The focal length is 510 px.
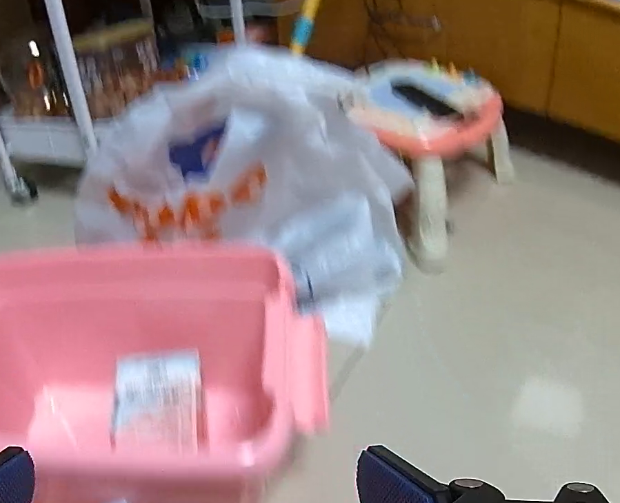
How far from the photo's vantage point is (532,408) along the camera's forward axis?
1.555ft

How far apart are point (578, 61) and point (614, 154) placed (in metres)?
0.328

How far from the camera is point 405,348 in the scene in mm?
545

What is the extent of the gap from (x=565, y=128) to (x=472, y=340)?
751mm

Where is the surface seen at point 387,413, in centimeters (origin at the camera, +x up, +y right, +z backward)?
(-15.2, 7.9, -47.6)

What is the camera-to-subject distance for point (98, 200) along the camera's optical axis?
425 mm

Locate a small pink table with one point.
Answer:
(429,125)

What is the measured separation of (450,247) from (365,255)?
218 mm

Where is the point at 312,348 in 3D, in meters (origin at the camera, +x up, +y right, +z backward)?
(-0.071, 0.003, -0.376)

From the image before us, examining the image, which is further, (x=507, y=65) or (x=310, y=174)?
(x=507, y=65)

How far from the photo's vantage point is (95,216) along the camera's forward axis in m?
0.430

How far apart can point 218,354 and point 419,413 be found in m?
0.207

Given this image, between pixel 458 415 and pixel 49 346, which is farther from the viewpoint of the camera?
pixel 458 415

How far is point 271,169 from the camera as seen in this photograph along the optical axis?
16.72 inches

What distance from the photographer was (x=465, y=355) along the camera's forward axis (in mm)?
535

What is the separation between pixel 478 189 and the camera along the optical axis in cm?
82.1

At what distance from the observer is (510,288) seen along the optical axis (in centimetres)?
62.2

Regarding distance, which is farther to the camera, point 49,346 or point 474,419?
point 474,419
